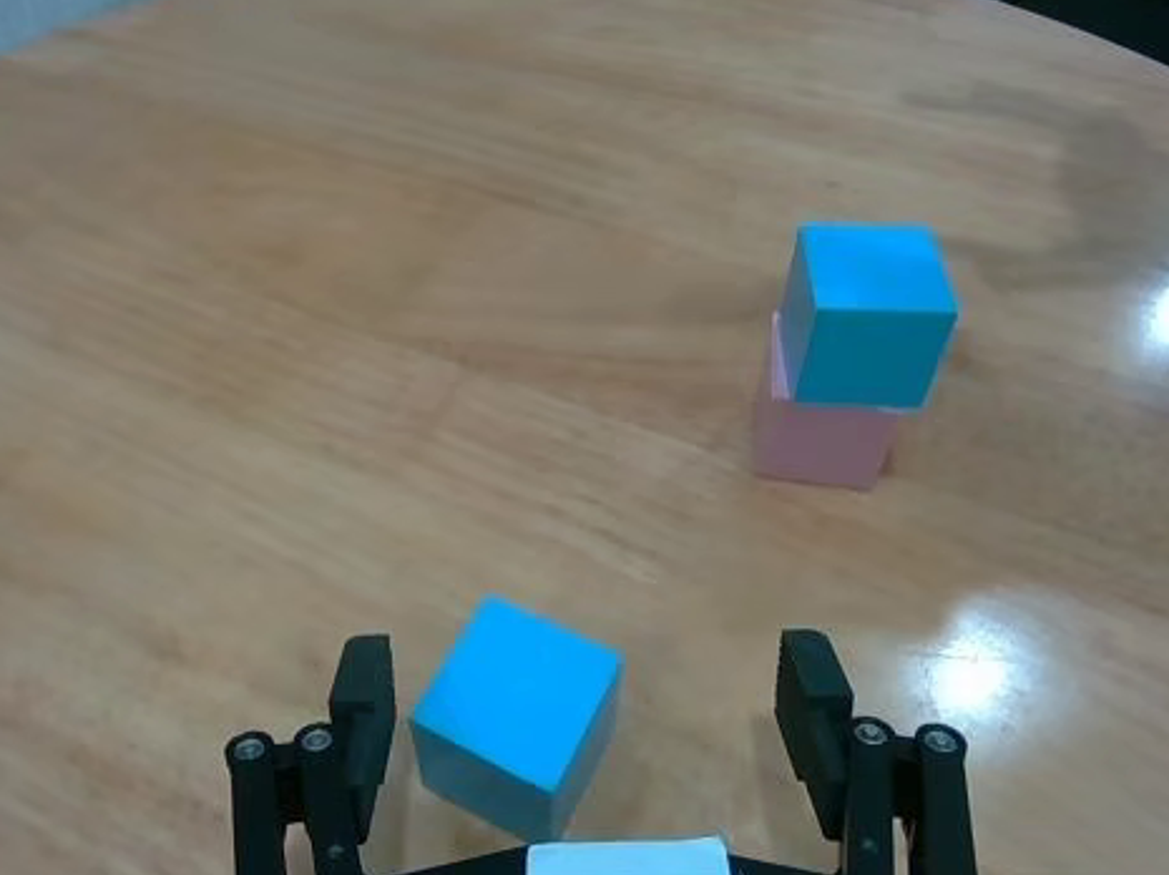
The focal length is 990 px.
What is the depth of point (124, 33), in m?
0.42
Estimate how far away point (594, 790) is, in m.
0.20
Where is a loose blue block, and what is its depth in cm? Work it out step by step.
Pixel: (516, 717)
Edges: (467, 812), (563, 626)
Apparent span = √((563 − 467)² + (812 − 626)²) = 209 px
True span ≈ 4.1 cm
Depth = focal length × true span ÷ apparent span = 990 × 4.1 ÷ 209 = 19.4 cm
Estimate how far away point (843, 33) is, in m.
0.41
